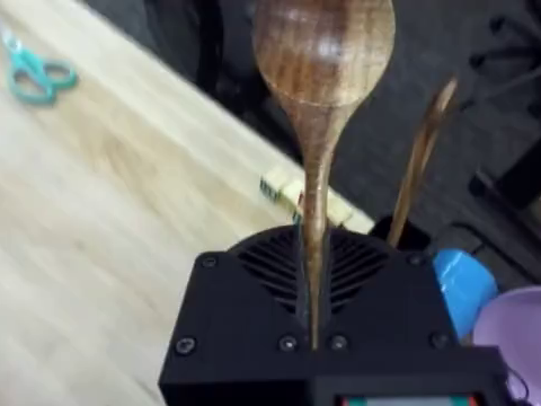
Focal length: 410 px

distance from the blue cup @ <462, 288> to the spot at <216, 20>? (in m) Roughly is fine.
0.85
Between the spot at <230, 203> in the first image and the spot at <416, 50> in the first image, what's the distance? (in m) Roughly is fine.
1.94
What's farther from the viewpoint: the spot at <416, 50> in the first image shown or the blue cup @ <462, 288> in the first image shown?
spot at <416, 50> in the first image shown
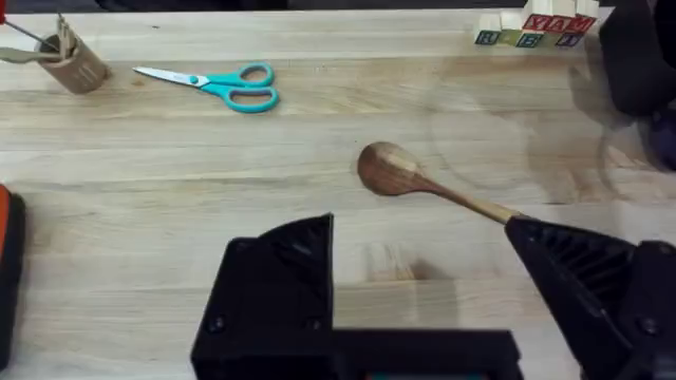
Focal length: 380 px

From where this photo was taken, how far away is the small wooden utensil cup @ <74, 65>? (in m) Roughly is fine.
0.49
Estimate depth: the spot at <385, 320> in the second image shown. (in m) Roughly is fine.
0.45
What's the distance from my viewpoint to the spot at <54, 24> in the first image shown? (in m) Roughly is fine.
0.66
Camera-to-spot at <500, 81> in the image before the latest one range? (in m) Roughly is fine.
2.06
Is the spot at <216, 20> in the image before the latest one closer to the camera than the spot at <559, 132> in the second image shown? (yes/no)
No.
